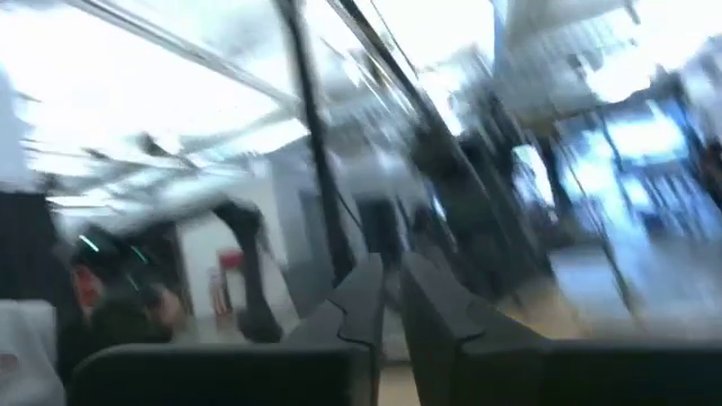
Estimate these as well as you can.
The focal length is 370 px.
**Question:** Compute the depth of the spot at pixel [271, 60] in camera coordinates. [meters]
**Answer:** around 3.674 meters

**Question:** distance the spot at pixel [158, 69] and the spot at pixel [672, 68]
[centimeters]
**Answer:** around 494.5 centimeters

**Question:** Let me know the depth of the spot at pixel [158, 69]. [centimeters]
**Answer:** around 339.2 centimeters

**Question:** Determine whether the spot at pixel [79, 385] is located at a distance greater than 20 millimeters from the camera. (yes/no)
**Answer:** yes

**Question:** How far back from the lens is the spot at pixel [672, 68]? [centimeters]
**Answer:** around 356.3 centimeters

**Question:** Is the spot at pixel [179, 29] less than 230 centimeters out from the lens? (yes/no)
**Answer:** no

